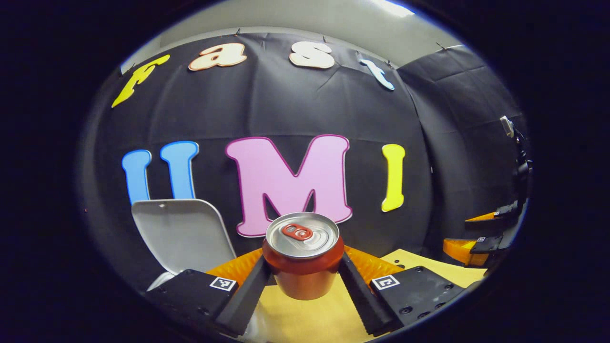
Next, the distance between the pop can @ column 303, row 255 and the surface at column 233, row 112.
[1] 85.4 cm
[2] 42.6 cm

[2] 42.6 cm

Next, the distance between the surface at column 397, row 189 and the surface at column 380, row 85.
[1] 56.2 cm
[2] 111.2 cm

[1] 56.2 cm

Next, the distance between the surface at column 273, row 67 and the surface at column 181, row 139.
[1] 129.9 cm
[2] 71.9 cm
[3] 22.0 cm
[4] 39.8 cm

[4] 39.8 cm

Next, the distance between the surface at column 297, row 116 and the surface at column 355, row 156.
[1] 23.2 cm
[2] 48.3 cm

[1] 23.2 cm

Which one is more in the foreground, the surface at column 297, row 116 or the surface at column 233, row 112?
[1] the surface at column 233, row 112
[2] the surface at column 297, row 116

[1] the surface at column 233, row 112

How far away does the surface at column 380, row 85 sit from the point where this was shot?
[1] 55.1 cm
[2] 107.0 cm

[1] 55.1 cm

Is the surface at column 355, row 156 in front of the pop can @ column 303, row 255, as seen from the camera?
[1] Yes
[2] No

[2] No

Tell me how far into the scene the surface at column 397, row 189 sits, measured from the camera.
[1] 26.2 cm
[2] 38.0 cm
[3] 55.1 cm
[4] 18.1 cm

[3] 55.1 cm

